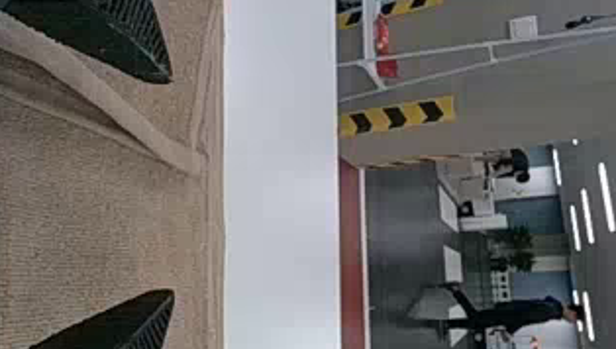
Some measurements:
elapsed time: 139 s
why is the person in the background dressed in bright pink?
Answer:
they're not, their clothes are dark
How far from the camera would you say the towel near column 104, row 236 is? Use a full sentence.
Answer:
The towel near column 104, row 236 appears at a camera distance of 0.2 meters.
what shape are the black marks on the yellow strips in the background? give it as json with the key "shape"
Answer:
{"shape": "chevron"}
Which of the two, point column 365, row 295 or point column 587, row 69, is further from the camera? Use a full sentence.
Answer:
Between point column 365, row 295 and point column 587, row 69, the one lying at greater depth is point column 365, row 295.
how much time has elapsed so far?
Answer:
139 seconds
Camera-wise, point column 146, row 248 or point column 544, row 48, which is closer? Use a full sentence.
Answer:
Between point column 544, row 48 and point column 146, row 248, the nearer to the camera turns out to be point column 146, row 248.
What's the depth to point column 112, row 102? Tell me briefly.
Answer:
Point column 112, row 102 is at a depth of 0.2 meters.
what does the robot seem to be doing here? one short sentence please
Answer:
it seems to be handling or folding a brown cloth on a white surface.
